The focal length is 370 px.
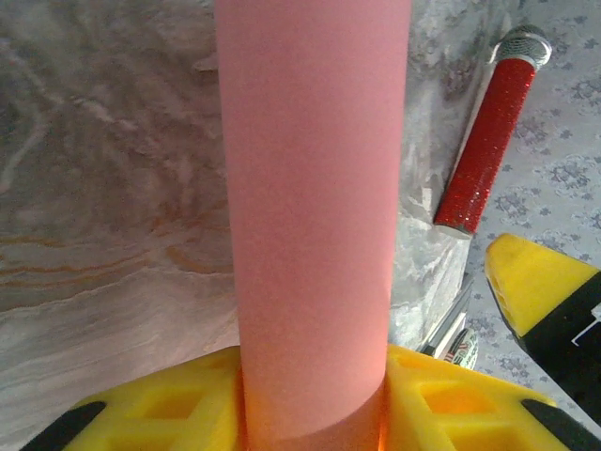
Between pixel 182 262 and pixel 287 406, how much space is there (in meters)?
0.081

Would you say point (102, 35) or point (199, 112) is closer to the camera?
point (102, 35)

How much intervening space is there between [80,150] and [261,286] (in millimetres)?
70

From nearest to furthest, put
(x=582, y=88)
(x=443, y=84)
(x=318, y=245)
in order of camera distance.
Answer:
(x=318, y=245) < (x=443, y=84) < (x=582, y=88)

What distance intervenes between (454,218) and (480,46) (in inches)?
6.64

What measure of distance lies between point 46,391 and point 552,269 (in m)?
0.241

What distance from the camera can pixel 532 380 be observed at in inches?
25.05

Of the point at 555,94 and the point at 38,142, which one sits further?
the point at 555,94

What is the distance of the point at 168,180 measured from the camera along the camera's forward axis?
11.9 centimetres

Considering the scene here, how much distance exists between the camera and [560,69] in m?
0.489

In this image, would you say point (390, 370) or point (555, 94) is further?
point (555, 94)

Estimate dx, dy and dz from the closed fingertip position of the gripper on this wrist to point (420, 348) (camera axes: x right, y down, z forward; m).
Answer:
(0.142, 0.116, 0.363)

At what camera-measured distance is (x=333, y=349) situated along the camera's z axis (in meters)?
0.062

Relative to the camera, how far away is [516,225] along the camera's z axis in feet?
1.883

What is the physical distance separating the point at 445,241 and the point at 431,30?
0.242 meters

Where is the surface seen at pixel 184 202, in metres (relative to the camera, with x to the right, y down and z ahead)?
(-0.041, -0.008, 0.126)

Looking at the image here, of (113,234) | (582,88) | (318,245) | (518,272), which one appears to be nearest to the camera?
(318,245)

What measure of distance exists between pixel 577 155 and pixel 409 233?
0.357m

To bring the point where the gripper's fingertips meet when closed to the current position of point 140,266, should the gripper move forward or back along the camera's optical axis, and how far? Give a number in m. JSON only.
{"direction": "forward", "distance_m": 0.025}

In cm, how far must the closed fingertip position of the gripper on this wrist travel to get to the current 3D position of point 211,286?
6.6

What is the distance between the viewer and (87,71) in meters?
0.093

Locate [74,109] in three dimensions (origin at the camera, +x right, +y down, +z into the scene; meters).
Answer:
(-0.058, -0.030, 0.092)

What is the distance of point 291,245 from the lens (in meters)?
0.055

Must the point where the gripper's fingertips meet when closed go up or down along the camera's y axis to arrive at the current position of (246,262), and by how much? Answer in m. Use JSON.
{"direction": "up", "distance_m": 0.029}

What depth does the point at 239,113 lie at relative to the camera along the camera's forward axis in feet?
0.174

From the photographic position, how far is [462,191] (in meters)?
0.352

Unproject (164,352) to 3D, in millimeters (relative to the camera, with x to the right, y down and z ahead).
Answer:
(-52, 47, 135)
